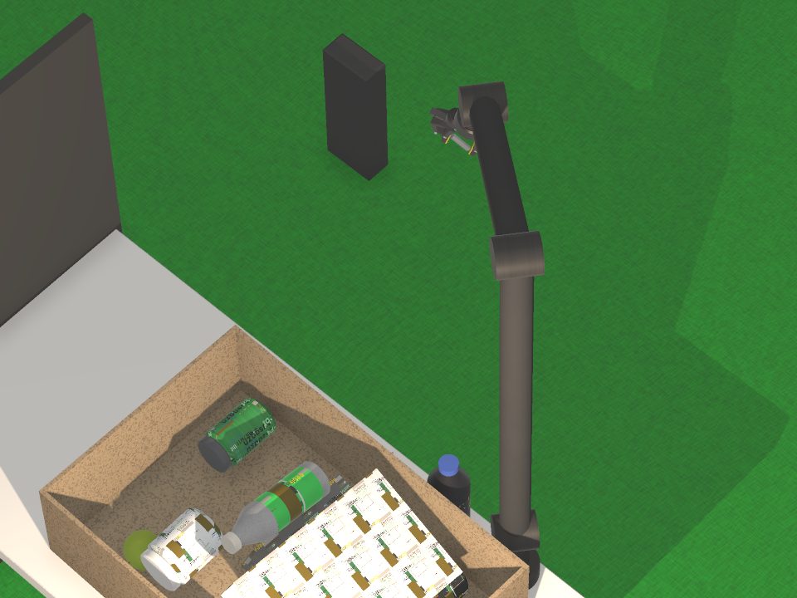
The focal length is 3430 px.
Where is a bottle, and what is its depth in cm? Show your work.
Position in the image: (278, 507)
Edges: (224, 548), (323, 472)
Size in pixels = sqrt((323 - 224)^2 + (548 - 472)^2) = 125 px
True size ≈ 18.9 cm
Depth = focal length * true size / size in pixels = 3430 * 18.9 / 125 = 518.6 cm
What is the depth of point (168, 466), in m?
5.20
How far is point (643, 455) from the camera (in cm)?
593.0
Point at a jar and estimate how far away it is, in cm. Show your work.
Position in the image: (237, 434)
Edges: (207, 460), (267, 408)
Size in pixels = sqrt((267 - 207)^2 + (460 - 408)^2) = 79 px
True size ≈ 12.0 cm
Depth = focal length * true size / size in pixels = 3430 * 12.0 / 79 = 521.0 cm
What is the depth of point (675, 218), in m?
6.21
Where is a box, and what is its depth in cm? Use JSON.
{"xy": [354, 553], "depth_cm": 490.3}
